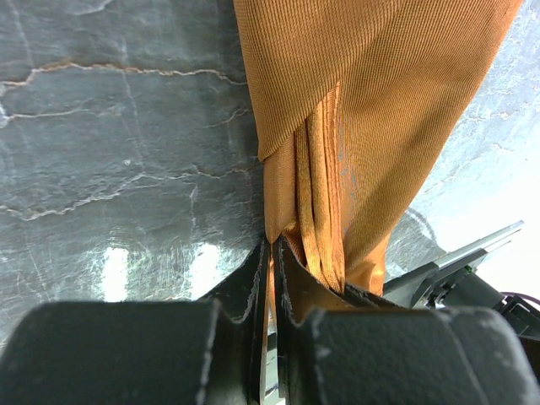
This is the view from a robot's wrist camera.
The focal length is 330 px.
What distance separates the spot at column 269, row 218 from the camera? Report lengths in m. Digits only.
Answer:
0.129
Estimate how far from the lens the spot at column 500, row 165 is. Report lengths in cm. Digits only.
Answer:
30.7
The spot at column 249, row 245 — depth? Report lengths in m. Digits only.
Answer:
0.146
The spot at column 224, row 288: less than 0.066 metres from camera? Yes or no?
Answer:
No.
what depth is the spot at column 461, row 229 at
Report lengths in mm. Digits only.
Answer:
360
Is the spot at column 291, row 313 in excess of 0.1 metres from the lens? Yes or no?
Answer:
No.
